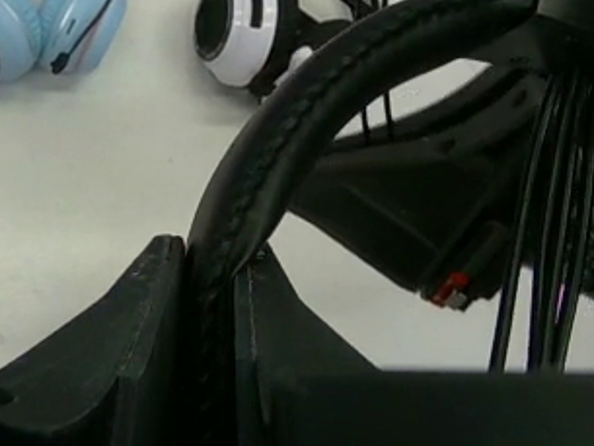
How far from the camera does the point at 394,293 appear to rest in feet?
2.208

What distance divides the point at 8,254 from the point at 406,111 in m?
0.390

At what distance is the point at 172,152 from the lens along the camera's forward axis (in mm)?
592

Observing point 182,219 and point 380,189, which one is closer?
point 380,189

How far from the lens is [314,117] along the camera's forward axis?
0.124 meters

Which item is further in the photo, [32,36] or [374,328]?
[374,328]

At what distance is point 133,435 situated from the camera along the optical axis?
2.99 inches

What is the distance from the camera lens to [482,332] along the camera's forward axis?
715 millimetres

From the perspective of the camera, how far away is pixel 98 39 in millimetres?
511

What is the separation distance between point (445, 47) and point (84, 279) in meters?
0.440

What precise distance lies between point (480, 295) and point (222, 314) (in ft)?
0.706

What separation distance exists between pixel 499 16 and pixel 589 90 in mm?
26

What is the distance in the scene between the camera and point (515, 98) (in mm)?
282

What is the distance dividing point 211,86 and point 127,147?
0.316 ft

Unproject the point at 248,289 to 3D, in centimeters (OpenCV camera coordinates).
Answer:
(-0.7, 1.0, 11.3)

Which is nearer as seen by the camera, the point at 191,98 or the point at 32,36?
the point at 32,36

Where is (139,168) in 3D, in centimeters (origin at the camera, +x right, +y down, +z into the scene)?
(-12.1, -4.2, 57.5)

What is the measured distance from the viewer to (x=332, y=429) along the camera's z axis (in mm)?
34

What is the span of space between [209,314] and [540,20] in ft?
0.264

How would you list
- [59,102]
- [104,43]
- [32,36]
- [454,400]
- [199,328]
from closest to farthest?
[454,400] < [199,328] < [32,36] < [104,43] < [59,102]

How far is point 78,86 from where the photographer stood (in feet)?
1.849

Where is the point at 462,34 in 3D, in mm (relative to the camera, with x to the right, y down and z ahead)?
(29, -34, 136)

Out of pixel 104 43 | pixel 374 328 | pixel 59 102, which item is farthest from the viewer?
pixel 374 328
